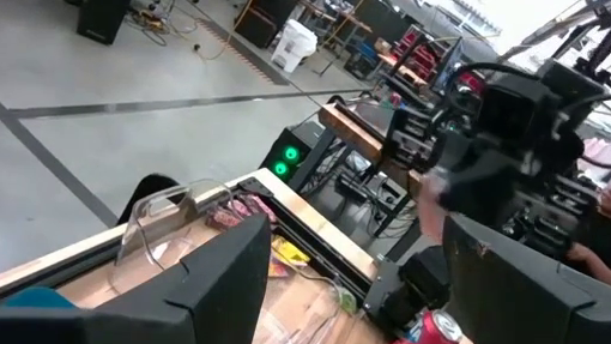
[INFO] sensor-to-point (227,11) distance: 233.6 inches.
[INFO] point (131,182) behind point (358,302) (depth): 52.0 inches.
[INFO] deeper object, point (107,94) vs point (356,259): Point (107,94).
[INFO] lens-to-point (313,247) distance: 29.4 inches.
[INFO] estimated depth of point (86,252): 18.7 inches.
